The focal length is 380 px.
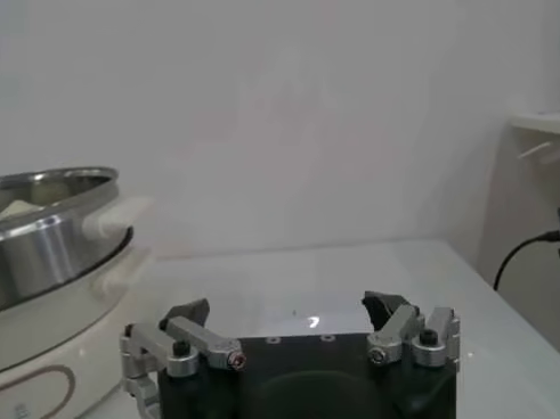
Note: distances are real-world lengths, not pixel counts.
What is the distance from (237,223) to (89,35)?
1.274 ft

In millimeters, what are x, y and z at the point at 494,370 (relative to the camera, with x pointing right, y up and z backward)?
(217, -164, -385)

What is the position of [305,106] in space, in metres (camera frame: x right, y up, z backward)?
(0.041, 0.170, -0.627)

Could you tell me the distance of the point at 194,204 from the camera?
0.678 metres

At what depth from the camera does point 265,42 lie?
23.34 inches

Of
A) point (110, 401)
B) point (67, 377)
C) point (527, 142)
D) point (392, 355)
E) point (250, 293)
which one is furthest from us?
point (527, 142)

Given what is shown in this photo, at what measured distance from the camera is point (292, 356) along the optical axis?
5.90 inches

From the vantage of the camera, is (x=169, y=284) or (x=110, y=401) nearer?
(x=110, y=401)

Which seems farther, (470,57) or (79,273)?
(470,57)

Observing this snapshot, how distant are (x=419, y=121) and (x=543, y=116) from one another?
0.187m

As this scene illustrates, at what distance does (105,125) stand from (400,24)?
0.507 m

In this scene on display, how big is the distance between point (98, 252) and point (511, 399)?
0.412m

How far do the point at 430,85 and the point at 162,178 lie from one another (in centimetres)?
47.7

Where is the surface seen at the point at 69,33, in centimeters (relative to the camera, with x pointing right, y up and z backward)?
(-33.2, 27.6, -58.3)

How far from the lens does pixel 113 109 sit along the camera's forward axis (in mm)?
626

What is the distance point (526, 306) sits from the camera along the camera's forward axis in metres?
0.714

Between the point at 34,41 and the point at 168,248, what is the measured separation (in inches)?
15.83

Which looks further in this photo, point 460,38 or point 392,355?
point 460,38

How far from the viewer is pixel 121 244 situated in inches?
15.64

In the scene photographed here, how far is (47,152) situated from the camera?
0.646m

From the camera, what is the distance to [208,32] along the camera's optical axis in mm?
586

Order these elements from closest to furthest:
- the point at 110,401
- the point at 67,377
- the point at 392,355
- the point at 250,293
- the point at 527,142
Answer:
the point at 392,355 < the point at 67,377 < the point at 110,401 < the point at 250,293 < the point at 527,142

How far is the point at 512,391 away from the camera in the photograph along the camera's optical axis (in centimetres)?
35.8
